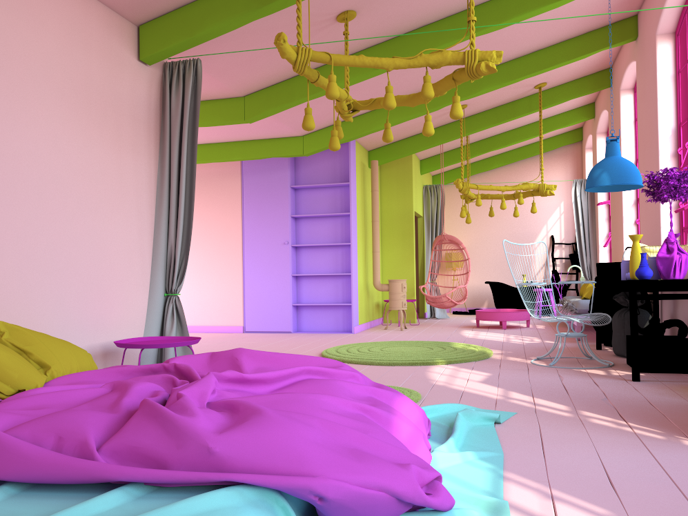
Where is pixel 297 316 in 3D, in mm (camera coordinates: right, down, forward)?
(-761, 947, 9918)

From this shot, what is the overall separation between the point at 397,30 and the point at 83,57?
128 inches

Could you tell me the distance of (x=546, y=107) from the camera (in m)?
9.98

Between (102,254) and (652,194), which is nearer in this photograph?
(102,254)

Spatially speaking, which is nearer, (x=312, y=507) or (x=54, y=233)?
(x=312, y=507)

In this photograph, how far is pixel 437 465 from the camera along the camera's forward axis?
2752 millimetres

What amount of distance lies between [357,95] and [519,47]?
2117 millimetres

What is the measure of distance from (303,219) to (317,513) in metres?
7.90

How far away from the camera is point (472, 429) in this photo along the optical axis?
3445mm

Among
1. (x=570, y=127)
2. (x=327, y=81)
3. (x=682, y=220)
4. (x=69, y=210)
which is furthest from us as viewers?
(x=570, y=127)

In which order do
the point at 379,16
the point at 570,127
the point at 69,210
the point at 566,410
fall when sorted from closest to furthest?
the point at 566,410 < the point at 69,210 < the point at 379,16 < the point at 570,127

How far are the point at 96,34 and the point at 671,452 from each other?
178 inches

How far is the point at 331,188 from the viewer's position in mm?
9826

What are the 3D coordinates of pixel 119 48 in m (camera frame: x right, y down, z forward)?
(-1.73, -1.62, 4.75)

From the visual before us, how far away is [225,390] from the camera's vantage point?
2.53 metres

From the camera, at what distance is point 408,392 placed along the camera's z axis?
4.42m

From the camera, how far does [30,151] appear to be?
12.6 ft

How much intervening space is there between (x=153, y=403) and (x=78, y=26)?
10.8ft

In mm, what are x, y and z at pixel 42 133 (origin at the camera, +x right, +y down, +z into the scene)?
(-1929, -796, 3934)

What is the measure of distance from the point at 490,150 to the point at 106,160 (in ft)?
29.6

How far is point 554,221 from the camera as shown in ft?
45.5

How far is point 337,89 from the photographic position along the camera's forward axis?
14.2 ft

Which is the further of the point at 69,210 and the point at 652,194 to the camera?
the point at 652,194
